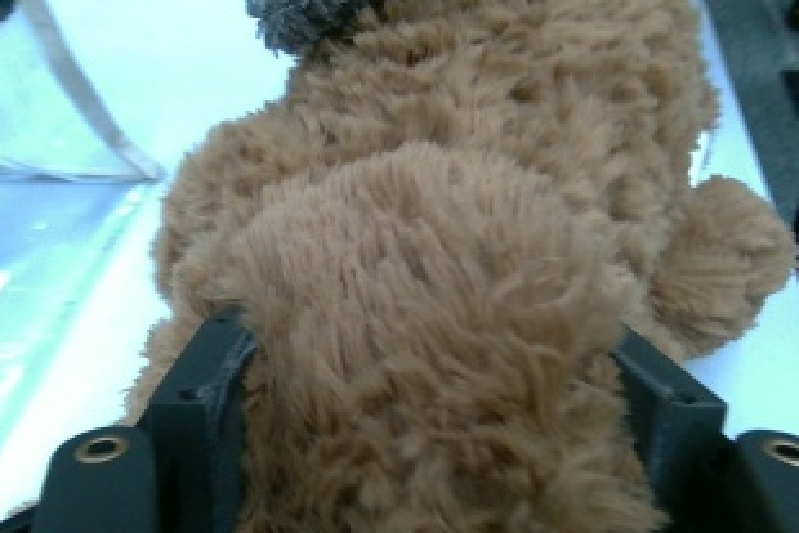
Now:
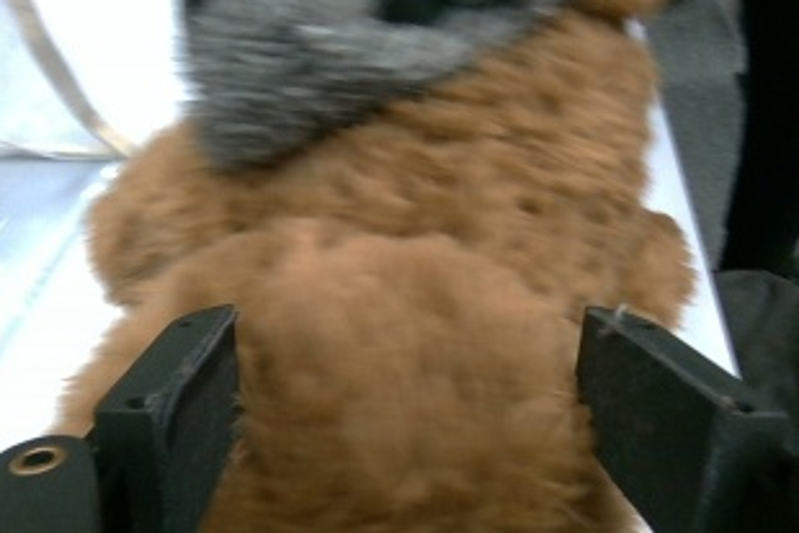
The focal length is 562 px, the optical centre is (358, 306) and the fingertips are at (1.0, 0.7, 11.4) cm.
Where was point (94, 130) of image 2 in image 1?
[119, 150]
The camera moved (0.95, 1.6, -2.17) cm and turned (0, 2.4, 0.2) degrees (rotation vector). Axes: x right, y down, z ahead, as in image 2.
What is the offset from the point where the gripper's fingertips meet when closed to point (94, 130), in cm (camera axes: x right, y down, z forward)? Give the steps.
Same point in image 1: (119, 150)
Lens distortion: small
With the camera's turn undone = (119, 150) rotated by (0, -2.4, -0.2) degrees = (90, 148)
Disparity in y = 148 - 130 = 18 px
Pixels from centre = 148 - 306 = -158 px
Depth = (focal length * move down - pixels from centre * move ahead) / disparity = (562 * 1.6 - (-158) * (-2.17)) / 18 = (899.2 - 342.86) / 18 = 556.34 / 18 = 30.9 cm
Right of the camera ~ -14.7 cm
Down from the camera ~ -9.8 cm
Offset = (right, down, depth) - fingertips = (-14.7, -9.8, 30.9) - (1.0, 0.7, 11.4) = (-15.7, -10.5, 19.5) cm
Would the fingertips close on that exact spot? no
